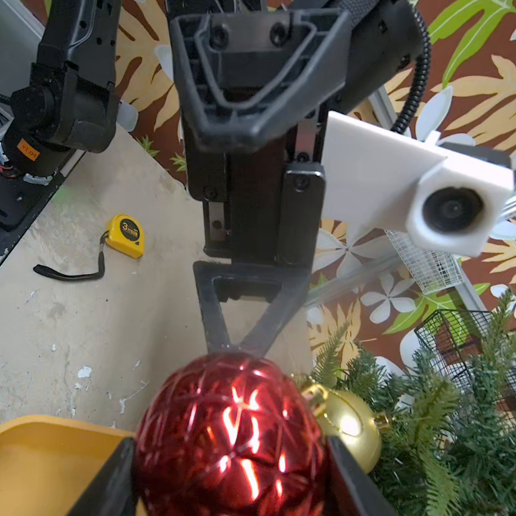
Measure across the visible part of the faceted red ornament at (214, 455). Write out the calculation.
Physical size ≈ 4.8 cm
Edge pixels: (135, 455), (324, 455)
Size in pixels = 324 − 135 = 189 px
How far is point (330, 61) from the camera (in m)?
0.101
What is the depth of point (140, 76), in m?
0.604
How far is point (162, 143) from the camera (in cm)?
69.7
